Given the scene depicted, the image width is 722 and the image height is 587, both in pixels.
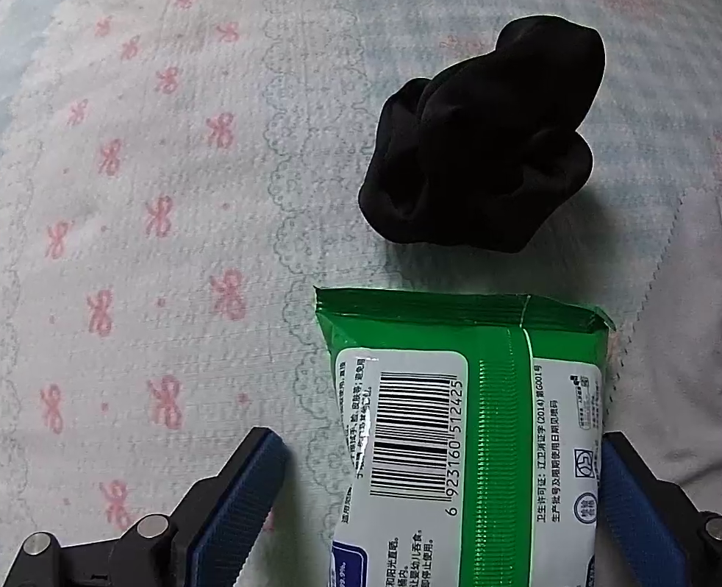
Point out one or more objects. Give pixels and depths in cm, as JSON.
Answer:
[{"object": "black bundled sock", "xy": [487, 146], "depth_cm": 9.1}, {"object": "green wipes pack", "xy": [463, 506], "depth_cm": 7.3}]

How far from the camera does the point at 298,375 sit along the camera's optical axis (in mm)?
112

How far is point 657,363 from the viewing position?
0.107 m

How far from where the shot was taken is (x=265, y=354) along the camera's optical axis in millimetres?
114

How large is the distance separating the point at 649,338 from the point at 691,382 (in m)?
0.020

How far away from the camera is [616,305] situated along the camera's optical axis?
0.373 ft

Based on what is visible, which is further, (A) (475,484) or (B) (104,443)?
(B) (104,443)

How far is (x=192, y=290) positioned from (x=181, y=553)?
0.236 feet

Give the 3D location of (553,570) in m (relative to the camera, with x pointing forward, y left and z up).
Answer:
(0.067, -0.034, -0.052)

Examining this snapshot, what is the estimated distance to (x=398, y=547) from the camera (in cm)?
7.0

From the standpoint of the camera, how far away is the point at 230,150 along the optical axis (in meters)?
0.136

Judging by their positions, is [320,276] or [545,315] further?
[320,276]

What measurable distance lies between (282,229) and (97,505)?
9.5 centimetres

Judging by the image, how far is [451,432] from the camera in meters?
0.079

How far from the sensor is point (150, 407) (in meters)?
0.110

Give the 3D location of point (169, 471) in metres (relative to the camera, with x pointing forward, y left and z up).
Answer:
(0.104, 0.052, -0.045)

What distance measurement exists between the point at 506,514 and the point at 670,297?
8.8cm
